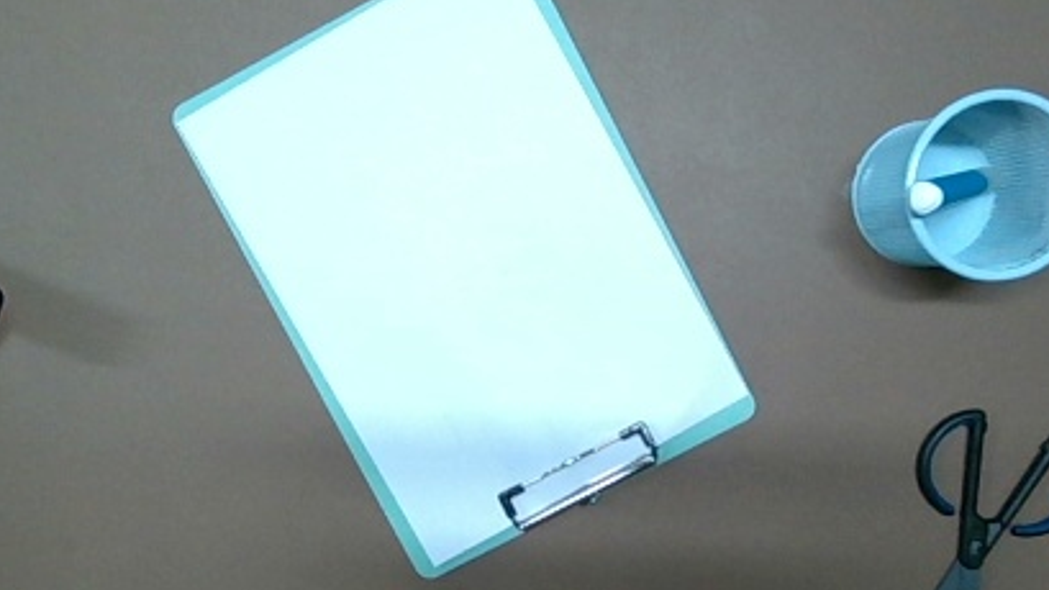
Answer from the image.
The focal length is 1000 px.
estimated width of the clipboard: 222 millimetres.
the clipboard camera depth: 570 millimetres.
